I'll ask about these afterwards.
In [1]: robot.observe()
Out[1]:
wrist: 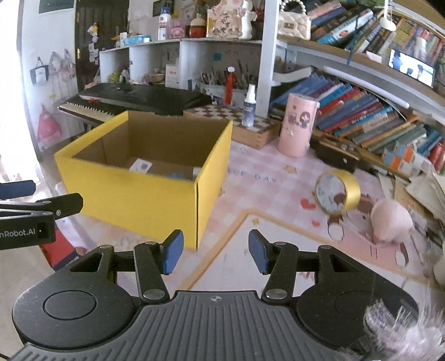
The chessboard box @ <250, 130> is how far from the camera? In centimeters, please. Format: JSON {"answer_cm": 53.1}
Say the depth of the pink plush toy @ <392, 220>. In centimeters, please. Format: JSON {"answer_cm": 26.0}
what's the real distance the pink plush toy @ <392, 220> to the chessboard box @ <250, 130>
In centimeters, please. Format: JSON {"answer_cm": 40.4}
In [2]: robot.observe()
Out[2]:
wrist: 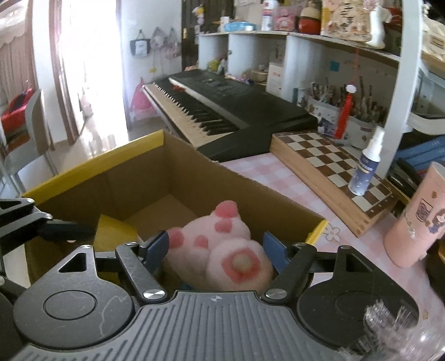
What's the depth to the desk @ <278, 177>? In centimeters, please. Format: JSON {"answer_cm": 39.0}
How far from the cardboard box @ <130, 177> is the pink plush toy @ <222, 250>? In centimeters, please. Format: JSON {"answer_cm": 17.7}
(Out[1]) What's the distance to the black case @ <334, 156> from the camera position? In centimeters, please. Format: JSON {"answer_cm": 49.5}
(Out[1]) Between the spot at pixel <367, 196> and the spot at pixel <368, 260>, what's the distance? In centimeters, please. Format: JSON {"answer_cm": 20.8}
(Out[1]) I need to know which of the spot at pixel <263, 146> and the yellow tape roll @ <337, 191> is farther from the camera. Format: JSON {"answer": "spot at pixel <263, 146>"}
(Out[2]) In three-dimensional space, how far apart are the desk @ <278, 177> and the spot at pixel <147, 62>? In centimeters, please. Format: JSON {"answer_cm": 223.2}
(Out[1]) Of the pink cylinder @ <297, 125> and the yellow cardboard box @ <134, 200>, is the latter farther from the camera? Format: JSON {"answer": false}
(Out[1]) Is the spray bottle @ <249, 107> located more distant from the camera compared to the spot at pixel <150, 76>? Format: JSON {"answer": false}
